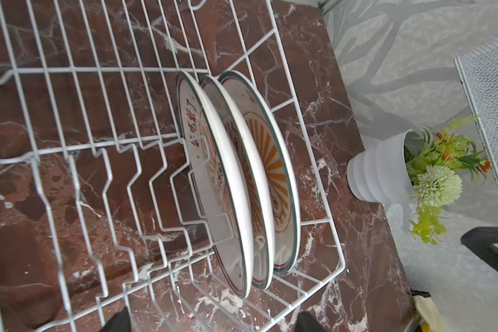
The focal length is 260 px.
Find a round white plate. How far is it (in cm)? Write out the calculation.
Pixel: (237, 130)
Endpoints: (222, 86), (271, 276)
Size in pixels = √((271 − 222)² + (276 − 86)²) = 196 px
Physical size ≈ 13.7 cm
Depth = focal length × physical size / size in pixels = 260 × 13.7 / 196 = 18.2 cm
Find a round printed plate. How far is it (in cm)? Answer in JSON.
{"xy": [271, 147], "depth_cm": 18.7}
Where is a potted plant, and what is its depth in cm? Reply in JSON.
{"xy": [407, 169], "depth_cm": 45.1}
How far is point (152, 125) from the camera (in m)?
0.332
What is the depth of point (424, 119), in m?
0.567
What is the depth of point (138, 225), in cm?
30.0
